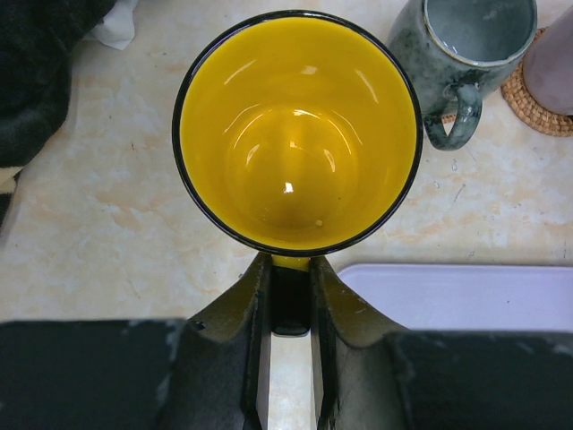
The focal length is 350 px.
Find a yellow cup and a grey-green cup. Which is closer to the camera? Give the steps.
Yellow cup: pixel (297, 124), depth ≈ 17.2 cm
Grey-green cup: pixel (476, 49), depth ≈ 24.6 cm
Compare the depths: 17.2 < 24.6
Closer to the camera: yellow cup
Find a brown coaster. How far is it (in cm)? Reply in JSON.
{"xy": [553, 124], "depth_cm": 31.7}
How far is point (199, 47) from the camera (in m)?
0.32
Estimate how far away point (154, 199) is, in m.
0.30
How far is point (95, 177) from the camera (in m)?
0.30
